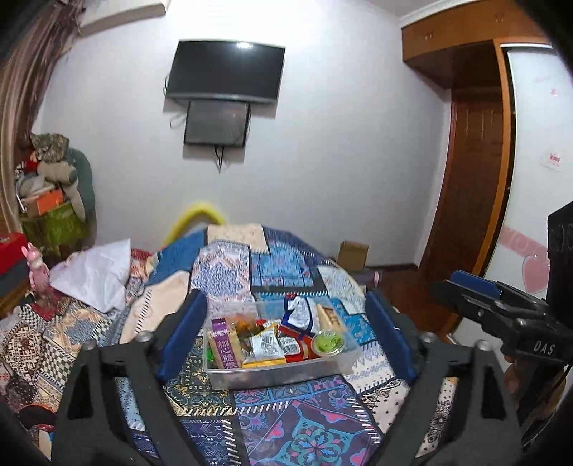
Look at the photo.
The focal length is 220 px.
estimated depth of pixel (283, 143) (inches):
55.3
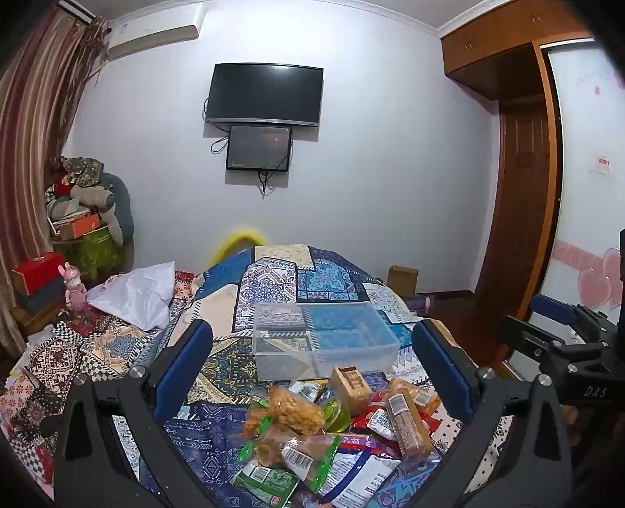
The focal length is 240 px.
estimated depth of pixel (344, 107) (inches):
55.6
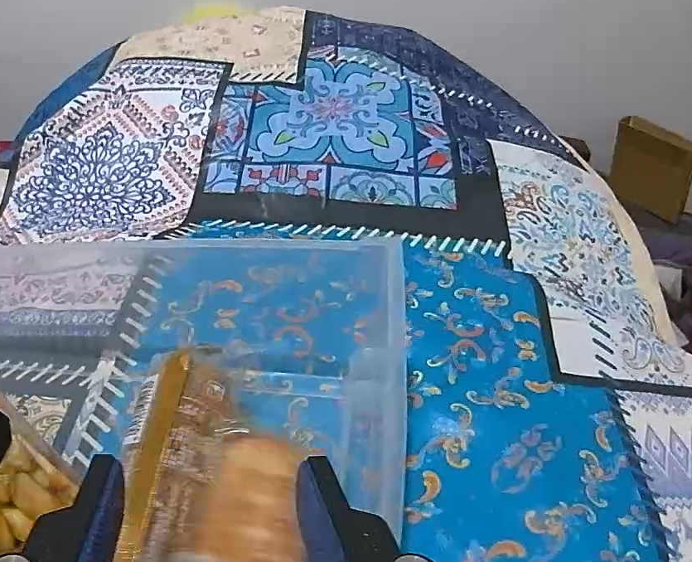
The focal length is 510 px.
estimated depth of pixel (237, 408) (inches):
7.3
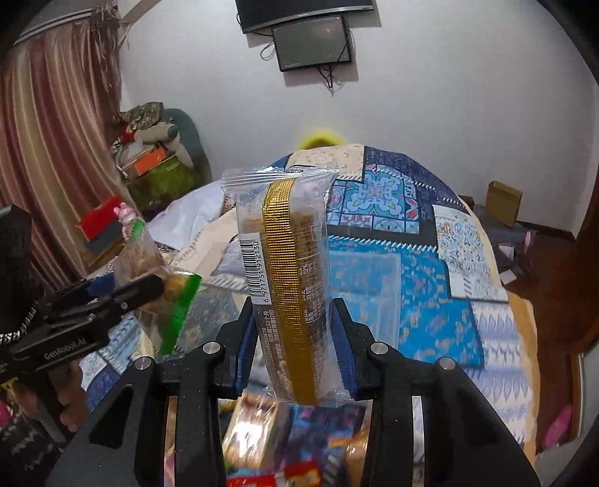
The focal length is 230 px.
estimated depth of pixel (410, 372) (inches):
2.5
